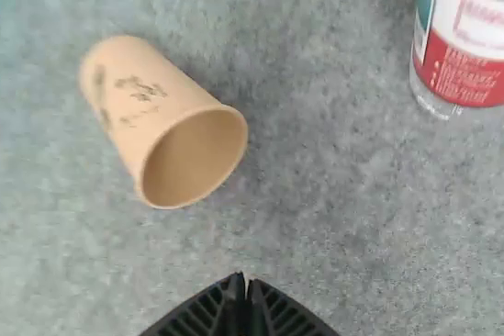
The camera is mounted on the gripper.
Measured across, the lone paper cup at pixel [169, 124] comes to 0.060 m.
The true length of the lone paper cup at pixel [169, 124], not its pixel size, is 0.112 m.
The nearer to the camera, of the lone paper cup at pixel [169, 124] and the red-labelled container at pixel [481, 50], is the red-labelled container.
